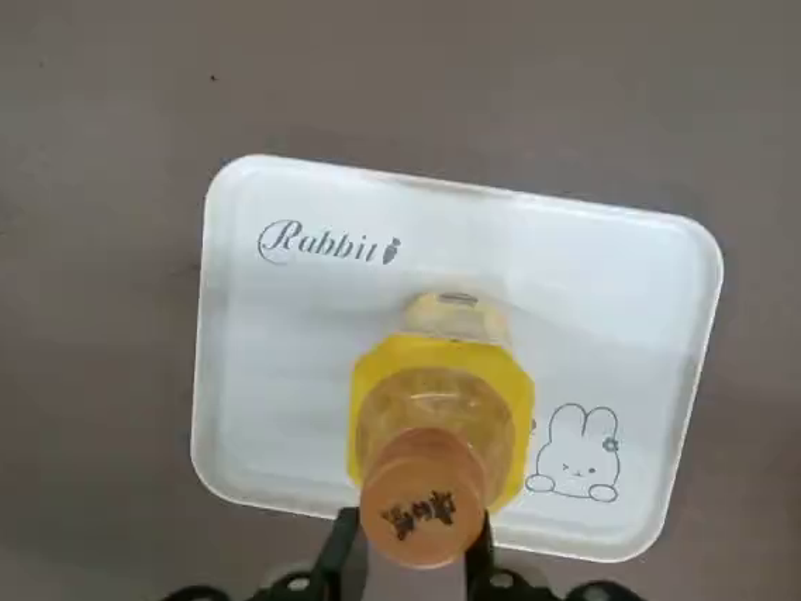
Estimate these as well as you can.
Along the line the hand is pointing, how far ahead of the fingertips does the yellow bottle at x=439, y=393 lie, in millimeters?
9 mm
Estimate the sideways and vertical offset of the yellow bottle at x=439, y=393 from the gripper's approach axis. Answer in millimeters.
7 mm right, then 38 mm up
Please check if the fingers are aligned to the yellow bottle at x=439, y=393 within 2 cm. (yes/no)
no
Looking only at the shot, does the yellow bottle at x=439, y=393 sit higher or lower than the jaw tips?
higher
